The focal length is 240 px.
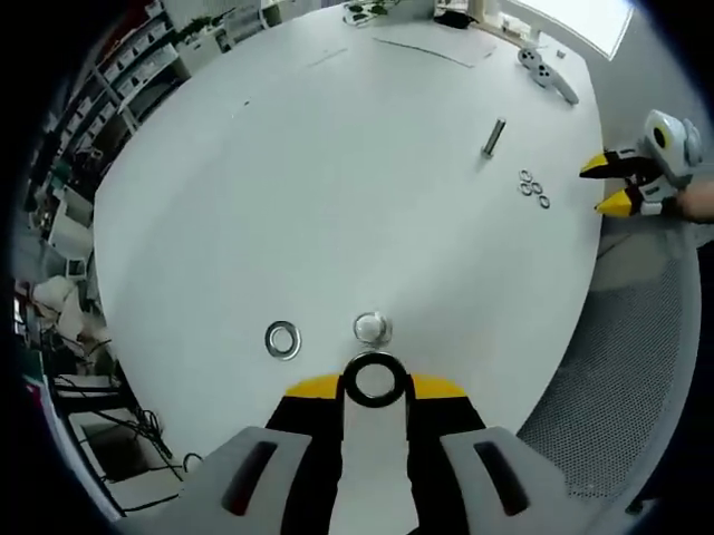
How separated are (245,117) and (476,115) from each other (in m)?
0.367

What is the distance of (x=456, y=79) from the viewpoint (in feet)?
0.967

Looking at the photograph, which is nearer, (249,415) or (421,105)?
(249,415)

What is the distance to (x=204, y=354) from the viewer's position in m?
0.202

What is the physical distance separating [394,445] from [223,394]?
18.1 centimetres

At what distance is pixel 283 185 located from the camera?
0.246 m

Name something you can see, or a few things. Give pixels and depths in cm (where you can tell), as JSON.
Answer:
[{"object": "loose washer", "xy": [283, 340], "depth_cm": 20.3}, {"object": "grey controller", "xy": [547, 71]}, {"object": "dark washer", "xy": [375, 379], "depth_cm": 19.1}, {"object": "white table", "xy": [336, 201], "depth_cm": 23.6}, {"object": "threaded stud", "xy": [373, 327], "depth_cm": 20.1}]

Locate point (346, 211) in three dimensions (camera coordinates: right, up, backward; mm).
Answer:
(-24, 61, -233)

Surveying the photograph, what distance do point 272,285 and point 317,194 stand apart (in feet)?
0.349

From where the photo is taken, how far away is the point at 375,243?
22.2 cm

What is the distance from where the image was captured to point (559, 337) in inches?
7.29

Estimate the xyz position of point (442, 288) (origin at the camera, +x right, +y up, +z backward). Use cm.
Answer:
(6.5, -1.5, -20.8)

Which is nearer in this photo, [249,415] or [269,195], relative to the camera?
[249,415]

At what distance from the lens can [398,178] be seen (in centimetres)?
24.0

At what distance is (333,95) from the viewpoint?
0.947 ft

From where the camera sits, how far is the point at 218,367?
0.198 m

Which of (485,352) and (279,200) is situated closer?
(485,352)

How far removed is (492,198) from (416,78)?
26.1 centimetres
